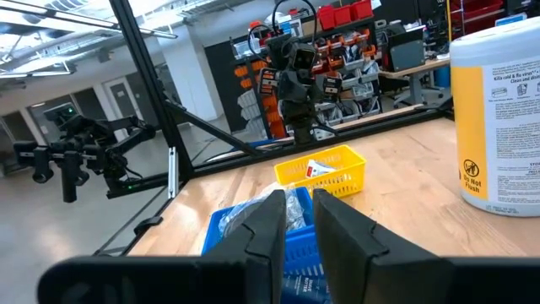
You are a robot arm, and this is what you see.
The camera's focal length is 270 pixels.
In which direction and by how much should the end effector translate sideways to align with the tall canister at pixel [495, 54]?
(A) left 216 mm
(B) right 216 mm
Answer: (B) right 216 mm
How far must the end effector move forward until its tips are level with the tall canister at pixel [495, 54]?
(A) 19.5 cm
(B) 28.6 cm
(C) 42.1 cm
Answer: (A) 19.5 cm
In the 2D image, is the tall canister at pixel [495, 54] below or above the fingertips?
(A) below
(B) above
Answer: (B) above
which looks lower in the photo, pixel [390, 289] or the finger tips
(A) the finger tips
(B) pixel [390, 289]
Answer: (B) pixel [390, 289]
